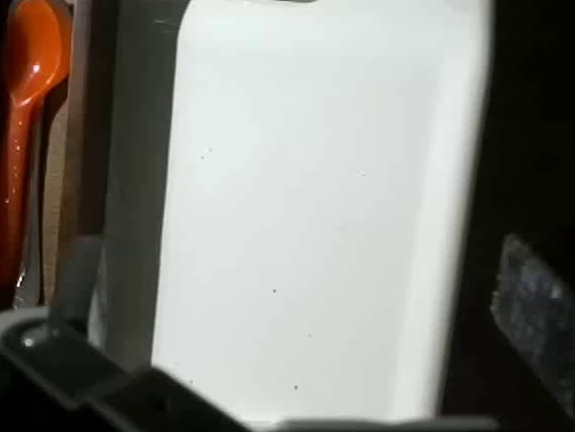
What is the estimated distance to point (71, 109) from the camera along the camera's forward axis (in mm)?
347

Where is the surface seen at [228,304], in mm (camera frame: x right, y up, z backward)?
(-33, -49, -406)

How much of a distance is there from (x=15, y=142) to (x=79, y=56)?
69mm

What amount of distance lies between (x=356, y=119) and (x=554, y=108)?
2.308ft

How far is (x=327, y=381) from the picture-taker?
408 millimetres

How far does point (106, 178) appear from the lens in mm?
398

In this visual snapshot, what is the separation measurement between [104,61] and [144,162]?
6.0 cm

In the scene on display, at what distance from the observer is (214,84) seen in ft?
1.29

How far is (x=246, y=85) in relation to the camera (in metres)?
0.39

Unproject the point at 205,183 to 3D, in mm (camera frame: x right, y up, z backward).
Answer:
(-45, 18, -399)

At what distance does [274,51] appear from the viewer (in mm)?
389

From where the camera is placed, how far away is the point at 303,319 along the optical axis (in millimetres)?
405

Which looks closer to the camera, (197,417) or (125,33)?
(197,417)

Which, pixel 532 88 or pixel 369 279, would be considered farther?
pixel 532 88

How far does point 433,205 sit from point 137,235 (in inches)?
6.20

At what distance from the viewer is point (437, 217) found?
1.297 ft

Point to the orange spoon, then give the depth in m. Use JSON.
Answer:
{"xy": [38, 49], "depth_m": 0.373}

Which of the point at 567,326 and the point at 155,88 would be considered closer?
the point at 567,326
